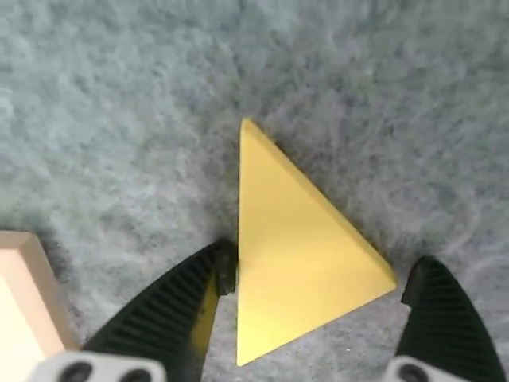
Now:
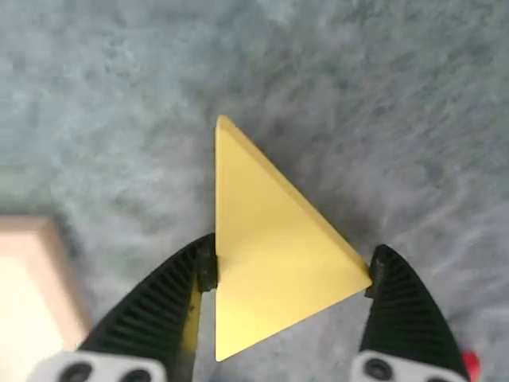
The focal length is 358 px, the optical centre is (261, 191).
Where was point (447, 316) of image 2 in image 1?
hidden
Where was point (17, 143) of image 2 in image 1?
out of view
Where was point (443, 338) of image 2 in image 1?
on the gripper
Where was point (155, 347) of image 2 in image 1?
on the gripper
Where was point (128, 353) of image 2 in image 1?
on the gripper
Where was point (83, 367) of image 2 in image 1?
on the gripper
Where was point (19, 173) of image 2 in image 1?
out of view
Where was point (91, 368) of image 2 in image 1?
on the gripper
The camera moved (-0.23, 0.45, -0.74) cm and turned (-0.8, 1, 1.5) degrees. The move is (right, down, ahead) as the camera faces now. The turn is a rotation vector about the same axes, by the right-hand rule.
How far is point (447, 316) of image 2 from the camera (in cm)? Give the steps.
Match in image 1: hidden, so can't triangulate
Estimated depth: about 14.3 cm
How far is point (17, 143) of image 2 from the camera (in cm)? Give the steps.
Match in image 1: out of view, so can't triangulate
Estimated depth: about 10.7 cm
